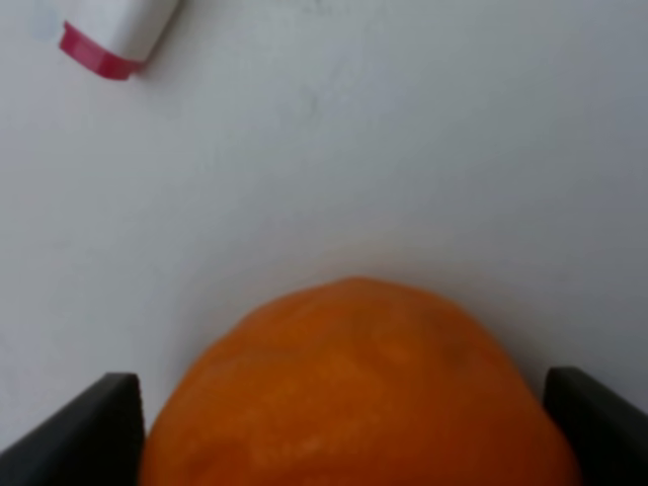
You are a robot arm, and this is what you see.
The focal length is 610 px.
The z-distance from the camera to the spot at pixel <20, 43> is 13cm.
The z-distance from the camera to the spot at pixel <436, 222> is 13cm.
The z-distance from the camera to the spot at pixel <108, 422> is 10cm.
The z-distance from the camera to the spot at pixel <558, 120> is 12cm.
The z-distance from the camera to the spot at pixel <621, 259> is 13cm.
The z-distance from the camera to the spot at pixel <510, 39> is 12cm.
